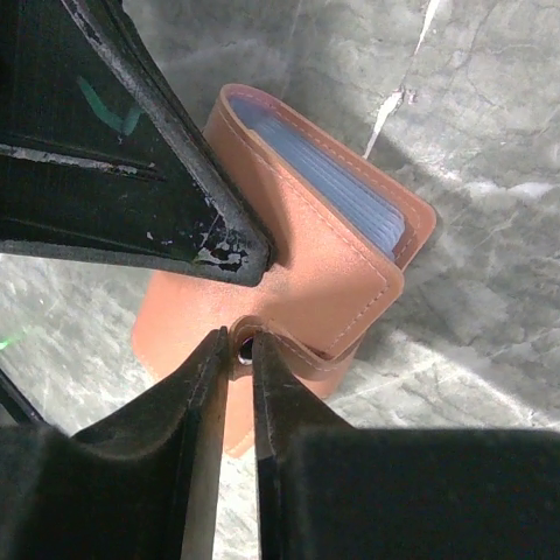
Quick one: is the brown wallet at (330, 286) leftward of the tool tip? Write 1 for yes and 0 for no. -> 0
